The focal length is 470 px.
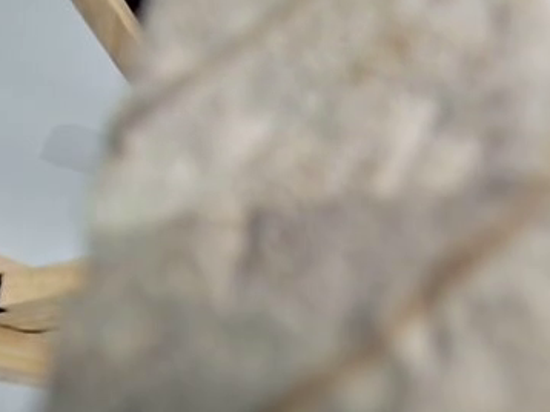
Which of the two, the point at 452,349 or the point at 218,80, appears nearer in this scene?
the point at 452,349

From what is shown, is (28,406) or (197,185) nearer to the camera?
(197,185)

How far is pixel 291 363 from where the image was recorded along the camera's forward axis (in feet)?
0.232

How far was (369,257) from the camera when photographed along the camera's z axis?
0.080 m

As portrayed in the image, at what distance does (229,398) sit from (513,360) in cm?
5.1

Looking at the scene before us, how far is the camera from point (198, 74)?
11.0 cm

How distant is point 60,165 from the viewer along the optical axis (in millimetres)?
381

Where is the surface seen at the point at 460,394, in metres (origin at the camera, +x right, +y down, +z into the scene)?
(0.029, 0.029, 0.068)

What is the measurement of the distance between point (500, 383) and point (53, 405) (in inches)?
3.00

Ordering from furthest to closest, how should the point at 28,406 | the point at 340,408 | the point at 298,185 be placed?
the point at 28,406 → the point at 298,185 → the point at 340,408

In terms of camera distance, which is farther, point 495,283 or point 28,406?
point 28,406

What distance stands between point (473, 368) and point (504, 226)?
42 mm

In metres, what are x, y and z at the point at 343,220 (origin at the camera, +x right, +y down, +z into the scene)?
(0.012, 0.003, 0.084)

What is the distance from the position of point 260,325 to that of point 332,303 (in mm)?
12

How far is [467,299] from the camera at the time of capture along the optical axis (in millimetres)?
82

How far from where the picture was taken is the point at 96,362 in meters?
0.081

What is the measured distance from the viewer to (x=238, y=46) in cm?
11.3

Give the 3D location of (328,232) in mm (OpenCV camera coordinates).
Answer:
(9, 5, 82)

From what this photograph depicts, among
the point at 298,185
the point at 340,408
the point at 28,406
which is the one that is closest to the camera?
the point at 340,408

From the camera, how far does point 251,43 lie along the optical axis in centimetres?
11.3

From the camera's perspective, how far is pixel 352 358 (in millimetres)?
71

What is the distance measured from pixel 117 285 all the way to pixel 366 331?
0.149 feet

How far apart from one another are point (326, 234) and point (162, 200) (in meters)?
0.033
